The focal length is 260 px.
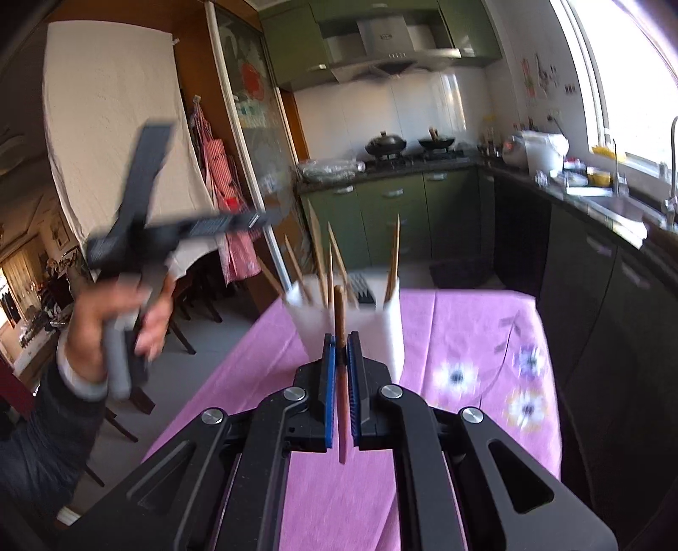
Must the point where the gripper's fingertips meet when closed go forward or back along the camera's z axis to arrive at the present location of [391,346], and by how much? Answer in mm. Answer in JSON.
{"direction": "forward", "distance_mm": 176}

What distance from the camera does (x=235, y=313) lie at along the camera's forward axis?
2072mm

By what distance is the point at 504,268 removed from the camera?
1.376m

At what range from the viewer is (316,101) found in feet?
6.114

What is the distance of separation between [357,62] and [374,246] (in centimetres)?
137.8

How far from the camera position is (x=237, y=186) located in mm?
1244

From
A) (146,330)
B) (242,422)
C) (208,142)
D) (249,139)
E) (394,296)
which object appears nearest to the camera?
(242,422)

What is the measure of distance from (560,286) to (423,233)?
1152 millimetres

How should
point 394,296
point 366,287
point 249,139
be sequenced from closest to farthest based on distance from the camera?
point 394,296
point 366,287
point 249,139

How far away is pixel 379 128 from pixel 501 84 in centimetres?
115.8

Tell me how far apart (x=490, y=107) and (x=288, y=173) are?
6.128ft

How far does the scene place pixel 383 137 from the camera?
1.678 metres

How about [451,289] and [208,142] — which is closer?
[208,142]

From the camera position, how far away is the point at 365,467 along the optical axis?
0.850 ft

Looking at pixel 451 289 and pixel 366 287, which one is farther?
pixel 451 289

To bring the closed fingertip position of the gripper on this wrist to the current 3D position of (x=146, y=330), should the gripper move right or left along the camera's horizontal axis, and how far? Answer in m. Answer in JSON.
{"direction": "left", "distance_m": 0.151}

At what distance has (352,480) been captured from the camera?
24.7 centimetres

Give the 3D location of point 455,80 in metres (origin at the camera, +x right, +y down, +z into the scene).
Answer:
(1.015, -1.707, 1.576)

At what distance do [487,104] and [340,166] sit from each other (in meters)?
1.507

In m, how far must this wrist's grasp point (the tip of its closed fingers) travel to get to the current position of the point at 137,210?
0.178

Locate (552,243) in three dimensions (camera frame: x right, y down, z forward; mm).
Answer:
(873, -146, 783)

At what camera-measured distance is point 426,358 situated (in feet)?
1.273

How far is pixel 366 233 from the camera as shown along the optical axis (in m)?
1.888

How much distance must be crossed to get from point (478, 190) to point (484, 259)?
51.9 centimetres

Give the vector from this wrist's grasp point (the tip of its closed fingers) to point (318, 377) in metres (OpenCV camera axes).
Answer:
(-0.008, -0.001, -0.038)

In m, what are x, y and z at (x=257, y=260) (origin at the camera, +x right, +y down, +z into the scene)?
(-0.437, -0.103, 1.384)

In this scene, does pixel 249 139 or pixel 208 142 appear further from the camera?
pixel 249 139
